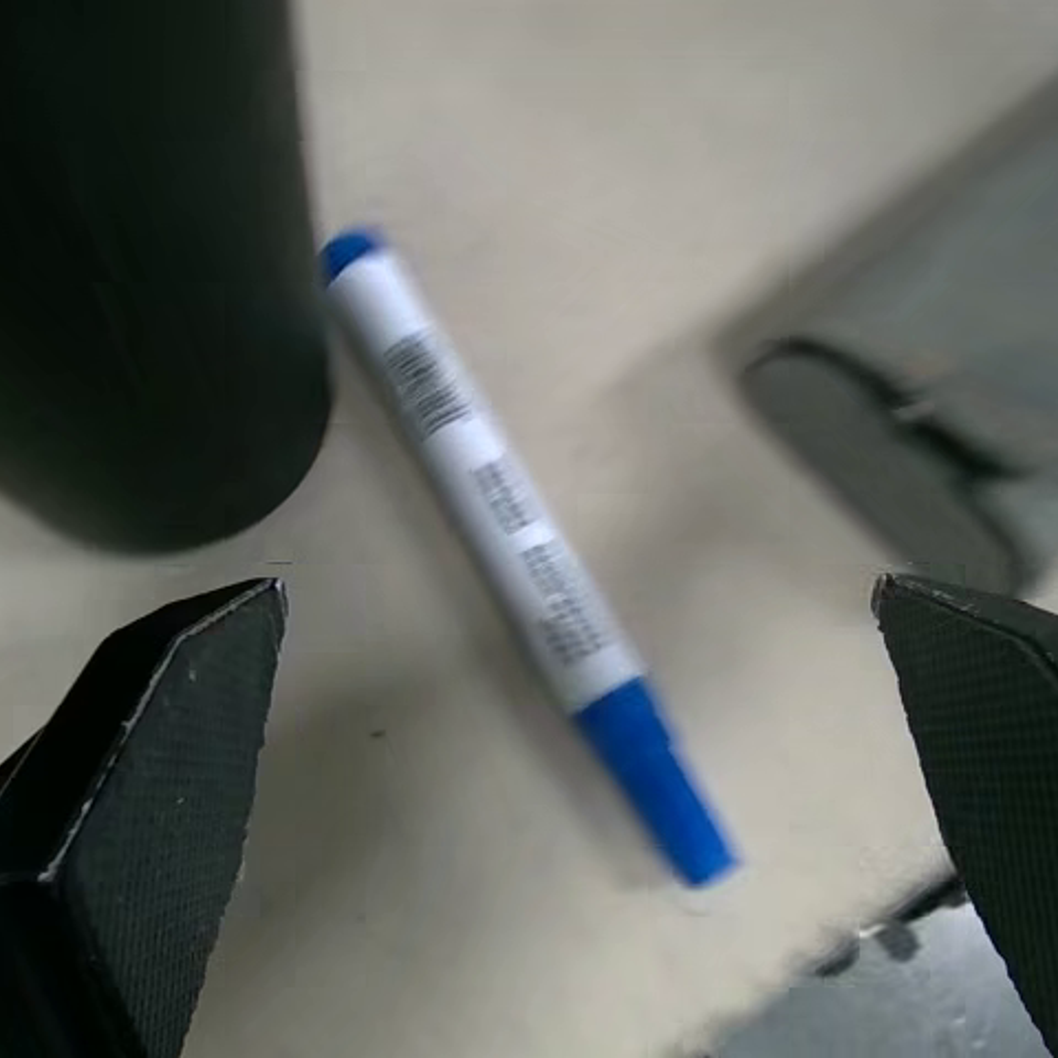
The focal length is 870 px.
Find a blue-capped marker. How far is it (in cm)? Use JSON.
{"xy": [512, 560], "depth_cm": 14.7}
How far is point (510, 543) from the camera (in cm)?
14.8
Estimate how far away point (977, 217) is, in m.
0.154
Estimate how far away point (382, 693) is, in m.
0.143
